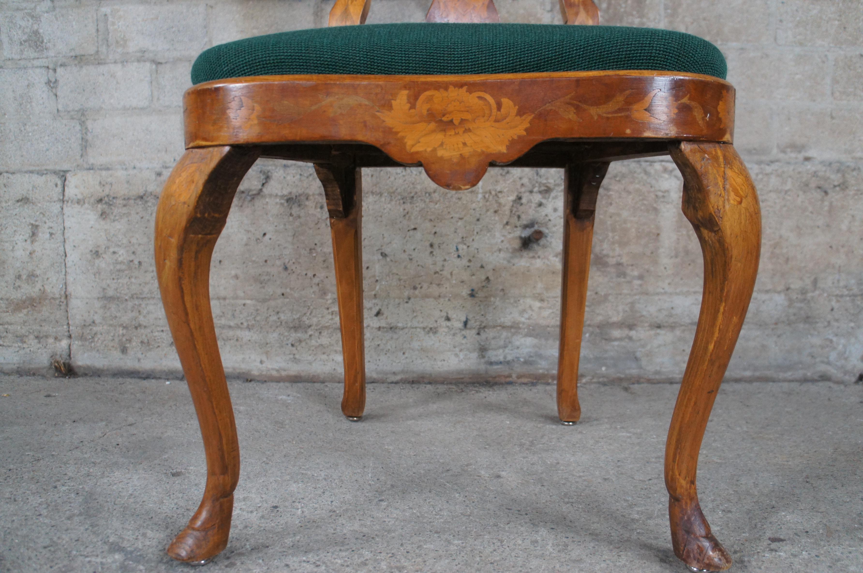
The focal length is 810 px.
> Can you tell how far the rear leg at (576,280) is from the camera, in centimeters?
111.3
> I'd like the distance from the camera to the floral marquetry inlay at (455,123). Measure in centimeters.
68.3
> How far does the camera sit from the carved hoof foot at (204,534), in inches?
29.2
